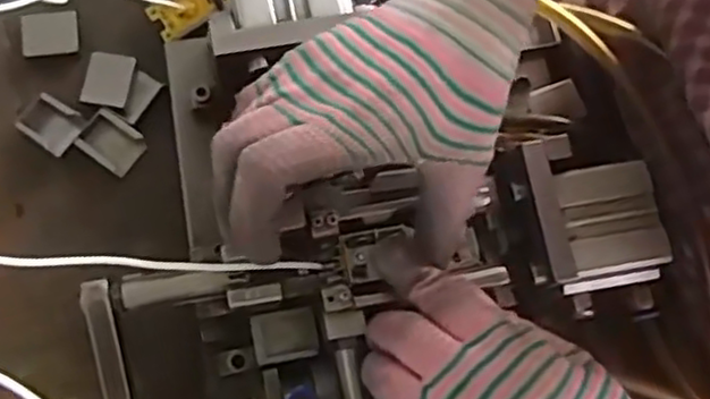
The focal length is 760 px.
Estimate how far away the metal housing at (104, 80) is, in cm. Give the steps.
Edge pixels: (114, 53), (101, 107)
Real span ≈ 3.2 cm
Span in the image = sqrt((114 - 101)^2 + (107 - 53)^2) = 56 px
Distance from the camera = focal length * real span / span in the image = 760 * 3.2 / 56 = 43.4 cm
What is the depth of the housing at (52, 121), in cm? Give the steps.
Edge pixels: (26, 105), (75, 141)
Real span ≈ 3.4 cm
Span in the image = sqrt((75 - 26)^2 + (141 - 105)^2) = 61 px
Distance from the camera = focal length * real span / span in the image = 760 * 3.4 / 61 = 42.4 cm
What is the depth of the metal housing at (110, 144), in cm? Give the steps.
Edge pixels: (87, 124), (137, 161)
Real span ≈ 3.5 cm
Span in the image = sqrt((137 - 87)^2 + (161 - 124)^2) = 62 px
Distance from the camera = focal length * real span / span in the image = 760 * 3.5 / 62 = 42.9 cm
